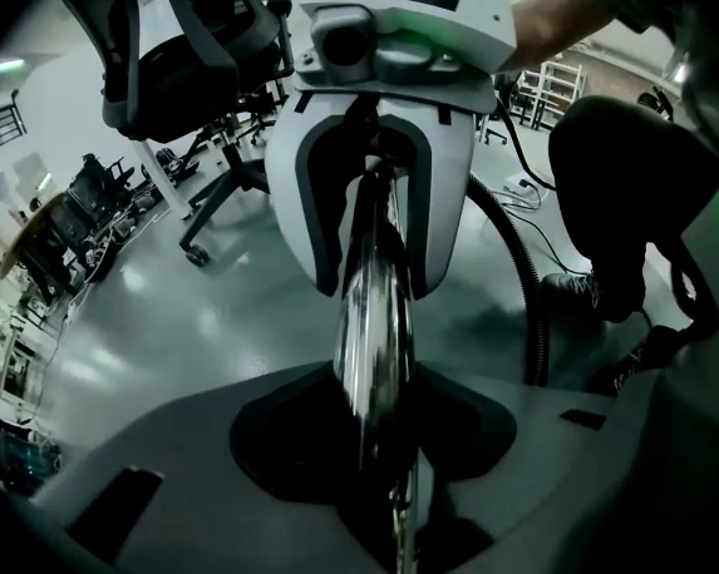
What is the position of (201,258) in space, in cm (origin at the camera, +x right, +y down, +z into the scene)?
(-49.9, -7.9, 50.3)

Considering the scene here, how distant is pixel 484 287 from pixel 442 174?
36.0cm

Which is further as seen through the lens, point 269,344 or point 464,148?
point 269,344

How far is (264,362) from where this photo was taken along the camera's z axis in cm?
34.1

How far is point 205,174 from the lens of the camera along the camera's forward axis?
1237mm

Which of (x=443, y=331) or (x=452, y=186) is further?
(x=443, y=331)

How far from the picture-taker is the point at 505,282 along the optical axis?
1.195ft

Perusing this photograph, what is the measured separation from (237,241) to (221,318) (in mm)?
280

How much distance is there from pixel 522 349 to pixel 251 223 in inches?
32.63

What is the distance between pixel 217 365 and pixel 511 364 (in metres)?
0.577

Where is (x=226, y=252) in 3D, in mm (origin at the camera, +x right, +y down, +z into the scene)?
(-422, -102, 532)

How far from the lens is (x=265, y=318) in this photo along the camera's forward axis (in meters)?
0.391

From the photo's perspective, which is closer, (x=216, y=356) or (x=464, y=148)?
(x=464, y=148)

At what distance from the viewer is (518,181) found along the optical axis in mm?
541

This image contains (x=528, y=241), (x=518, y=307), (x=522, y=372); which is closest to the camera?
(x=522, y=372)

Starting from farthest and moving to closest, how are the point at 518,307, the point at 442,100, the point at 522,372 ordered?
1. the point at 518,307
2. the point at 522,372
3. the point at 442,100

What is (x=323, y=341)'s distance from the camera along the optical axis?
0.353 m

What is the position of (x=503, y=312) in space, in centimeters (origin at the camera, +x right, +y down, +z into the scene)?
(29.3, 5.8, 33.1)

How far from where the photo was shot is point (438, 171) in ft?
0.309

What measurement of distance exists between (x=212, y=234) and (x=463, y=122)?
81.6 centimetres

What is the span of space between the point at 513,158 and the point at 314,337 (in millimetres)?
1280

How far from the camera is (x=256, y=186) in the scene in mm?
533

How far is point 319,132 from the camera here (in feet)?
0.315
